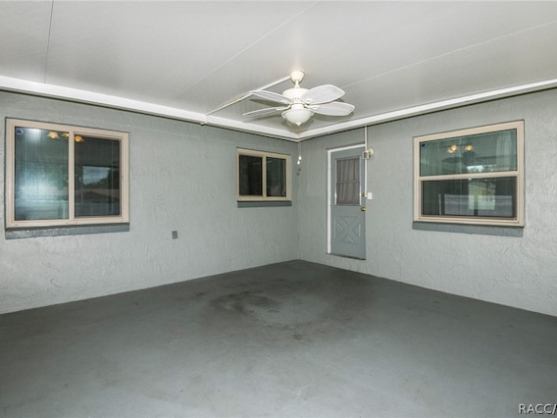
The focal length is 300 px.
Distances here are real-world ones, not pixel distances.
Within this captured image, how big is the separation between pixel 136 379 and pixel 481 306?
3810mm

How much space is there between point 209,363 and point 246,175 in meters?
3.75

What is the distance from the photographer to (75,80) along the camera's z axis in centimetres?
344

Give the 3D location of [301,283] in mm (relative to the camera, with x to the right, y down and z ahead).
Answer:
(362, 1161, 4742)

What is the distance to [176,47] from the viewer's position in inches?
106

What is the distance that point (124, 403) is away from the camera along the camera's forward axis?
1.95 meters

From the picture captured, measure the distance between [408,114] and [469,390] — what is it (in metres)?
3.51

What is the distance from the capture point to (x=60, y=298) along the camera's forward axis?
3.83 m

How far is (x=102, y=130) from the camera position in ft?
13.5

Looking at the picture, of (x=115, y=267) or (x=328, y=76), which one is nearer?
(x=328, y=76)

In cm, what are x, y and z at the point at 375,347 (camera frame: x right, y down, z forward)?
(86, 123, 267)

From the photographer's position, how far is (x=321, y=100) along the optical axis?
291 centimetres

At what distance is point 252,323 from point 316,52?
2.76 metres

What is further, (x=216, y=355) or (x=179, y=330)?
(x=179, y=330)

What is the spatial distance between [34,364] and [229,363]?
155 cm

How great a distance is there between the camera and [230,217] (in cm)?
538

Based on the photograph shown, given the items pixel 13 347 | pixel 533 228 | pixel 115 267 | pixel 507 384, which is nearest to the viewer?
pixel 507 384

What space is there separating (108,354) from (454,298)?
402cm

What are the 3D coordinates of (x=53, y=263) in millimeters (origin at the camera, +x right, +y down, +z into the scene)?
(-2777, 672, 3773)

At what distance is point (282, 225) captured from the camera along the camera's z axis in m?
6.16

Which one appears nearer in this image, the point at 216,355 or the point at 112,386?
the point at 112,386

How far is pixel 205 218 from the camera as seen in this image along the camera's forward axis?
16.6 ft

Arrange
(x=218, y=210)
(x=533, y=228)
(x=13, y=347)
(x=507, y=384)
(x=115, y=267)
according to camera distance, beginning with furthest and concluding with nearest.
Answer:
(x=218, y=210) → (x=115, y=267) → (x=533, y=228) → (x=13, y=347) → (x=507, y=384)
